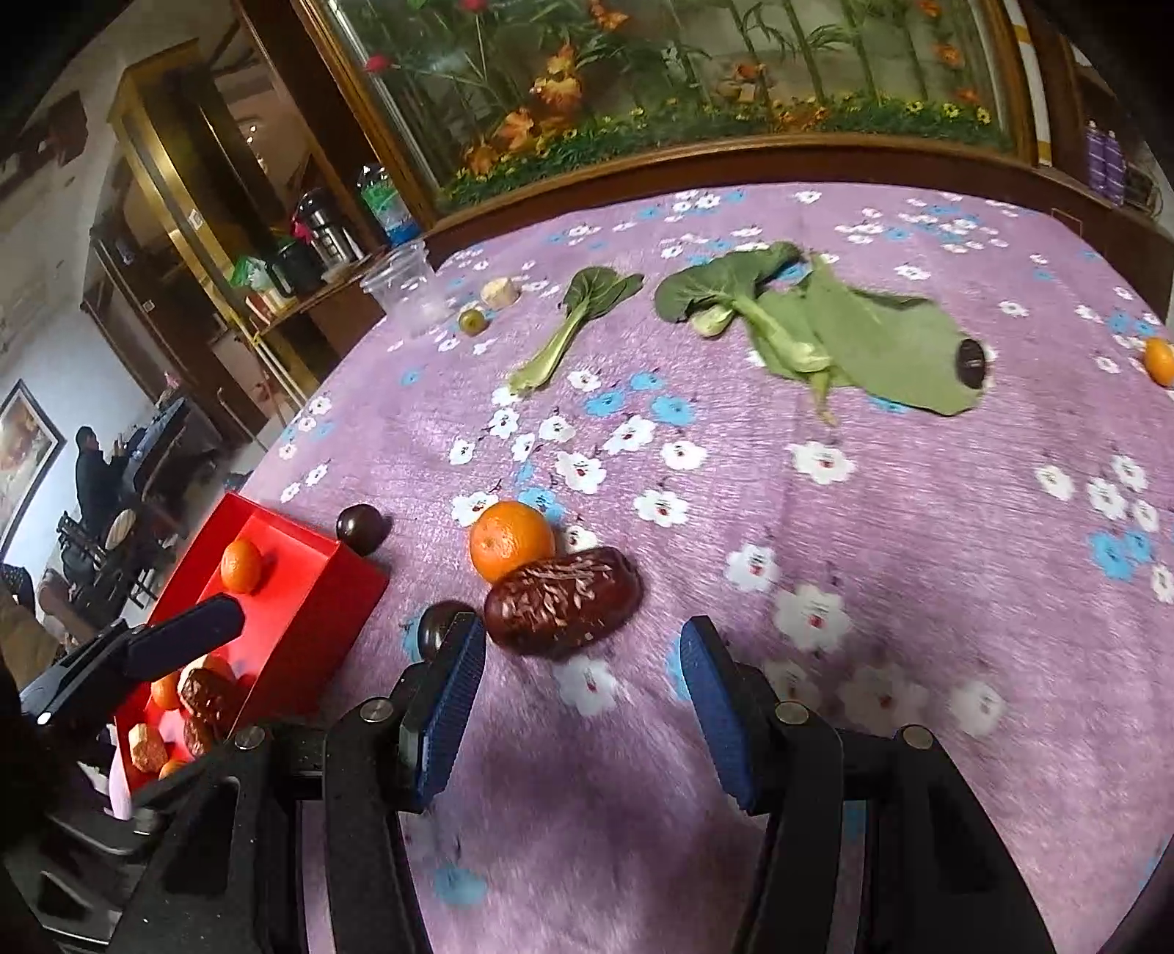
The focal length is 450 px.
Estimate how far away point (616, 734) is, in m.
0.126
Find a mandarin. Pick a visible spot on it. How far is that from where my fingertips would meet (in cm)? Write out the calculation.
Where the fingertips would meet: pixel (584, 630), depth: about 12.9 cm
Mandarin: pixel (512, 540), depth: about 15.9 cm
Forward = object depth - fingertip depth = 15.9 - 12.9 = 3.0 cm
Right of the fingertips: about -2.5 cm
Down from the fingertips: about -2.4 cm
Straight-line distance = sqrt(forward^2 + right^2 + down^2) = sqrt(3.0^2 + (-2.5)^2 + (-2.4)^2) = 4.6 cm
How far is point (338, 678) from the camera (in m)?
0.181
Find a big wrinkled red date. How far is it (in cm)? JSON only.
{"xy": [562, 600], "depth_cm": 13.8}
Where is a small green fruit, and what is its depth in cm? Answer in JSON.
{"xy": [472, 321], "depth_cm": 35.1}
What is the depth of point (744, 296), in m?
0.232
